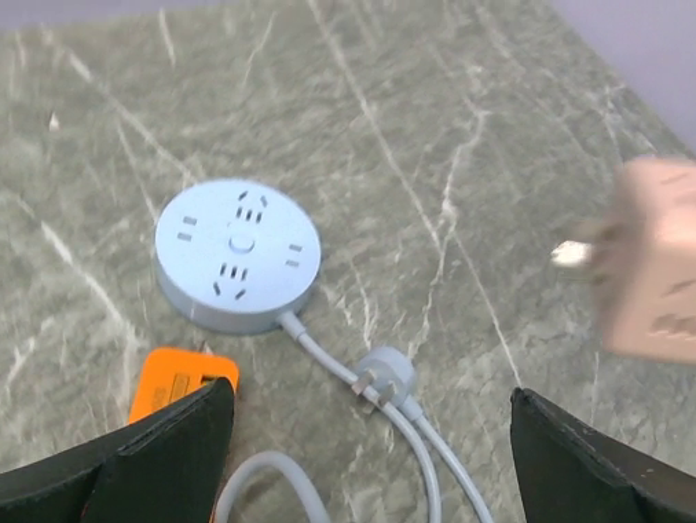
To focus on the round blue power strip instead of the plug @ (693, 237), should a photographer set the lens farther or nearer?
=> Farther.
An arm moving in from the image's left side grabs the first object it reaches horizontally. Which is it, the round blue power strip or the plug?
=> The round blue power strip.
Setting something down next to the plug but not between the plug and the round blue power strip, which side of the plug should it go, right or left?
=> Right.
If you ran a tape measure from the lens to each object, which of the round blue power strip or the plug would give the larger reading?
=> The round blue power strip.
